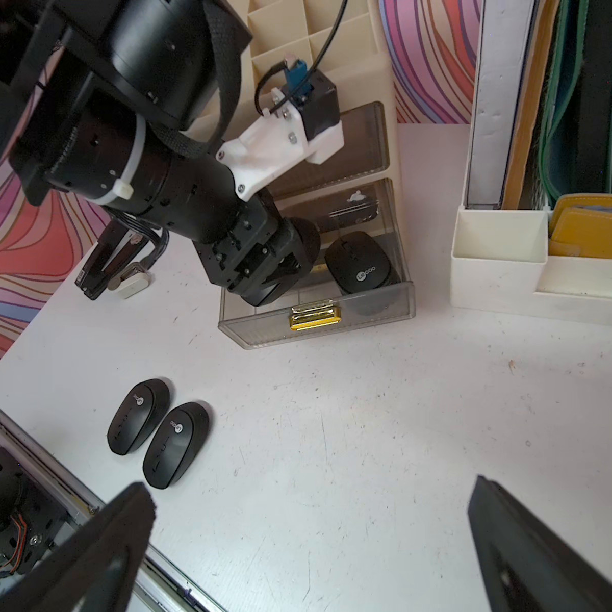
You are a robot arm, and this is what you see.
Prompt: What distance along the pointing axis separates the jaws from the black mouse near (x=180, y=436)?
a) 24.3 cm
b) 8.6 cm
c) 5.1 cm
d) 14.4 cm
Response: a

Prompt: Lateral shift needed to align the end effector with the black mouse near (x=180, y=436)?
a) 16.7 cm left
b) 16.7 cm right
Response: a

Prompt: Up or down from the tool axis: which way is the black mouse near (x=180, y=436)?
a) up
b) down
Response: b

